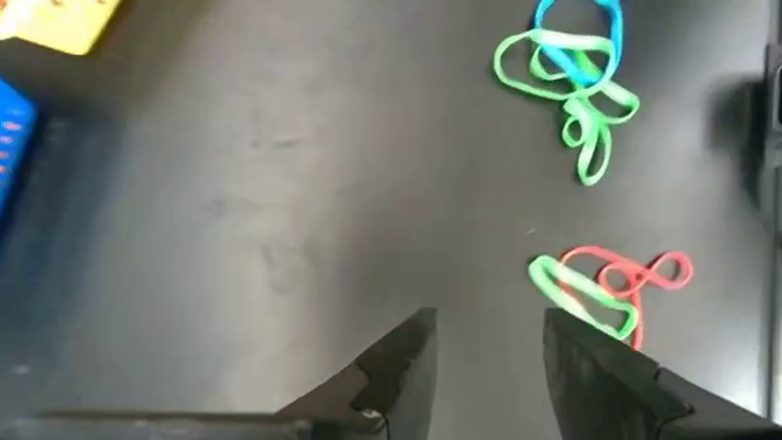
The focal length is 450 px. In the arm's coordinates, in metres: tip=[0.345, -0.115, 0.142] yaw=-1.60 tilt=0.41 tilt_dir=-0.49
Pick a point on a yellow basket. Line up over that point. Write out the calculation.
Yellow basket: at (63, 25)
Spot straight below the gripper: (408, 288)
Gap right in the picture ≈ -0.158 m
Gap up in the picture ≈ 0.122 m
Picture right, in the arm's axes = (cos(yaw), sin(yaw)) = (cos(-1.60), sin(-1.60)) = (-0.029, -1.000)
Picture up, in the arm's axes = (-sin(yaw), cos(yaw)) = (1.000, -0.029)
Move = gap right × picture right + gap up × picture up = -0.158 × (-0.029, -1.000) + 0.122 × (1.000, -0.029) = (0.127, 0.154) m
Goal = tip + move = (0.345, -0.115) + (0.127, 0.154) = (0.472, 0.039) m
Length of the move = √(0.127² + 0.154²) = 0.200 m
Lined up before the move (within 0.02 m)? 0.200 ≥ 0.02, so no
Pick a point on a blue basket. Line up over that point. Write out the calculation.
Blue basket: at (11, 130)
Spot straight below the gripper: (408, 288)
Gap right in the picture ≈ -0.185 m
Gap up in the picture ≈ 0.078 m
Picture right, in the arm's axes = (cos(yaw), sin(yaw)) = (cos(-1.60), sin(-1.60)) = (-0.029, -1.000)
Picture up, in the arm's axes = (-sin(yaw), cos(yaw)) = (1.000, -0.029)
Move = gap right × picture right + gap up × picture up = -0.185 × (-0.029, -1.000) + 0.078 × (1.000, -0.029) = (0.083, 0.183) m
Goal = tip + move = (0.345, -0.115) + (0.083, 0.183) = (0.428, 0.068) m
Length of the move = √(0.083² + 0.183²) = 0.201 m
Lined up before the move (within 0.02 m)? 0.201 ≥ 0.02, so no
